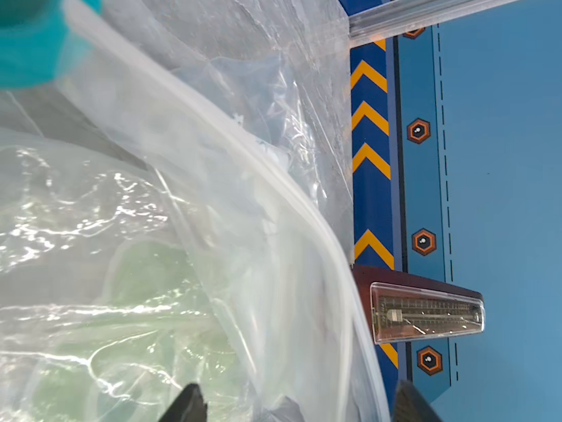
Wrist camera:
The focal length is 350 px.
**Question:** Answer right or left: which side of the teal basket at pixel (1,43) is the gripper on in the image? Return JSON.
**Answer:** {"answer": "right"}

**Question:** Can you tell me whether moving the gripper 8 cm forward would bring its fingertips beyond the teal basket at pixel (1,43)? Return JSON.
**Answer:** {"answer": true}

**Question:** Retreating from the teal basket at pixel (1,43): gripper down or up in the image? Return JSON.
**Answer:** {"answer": "down"}

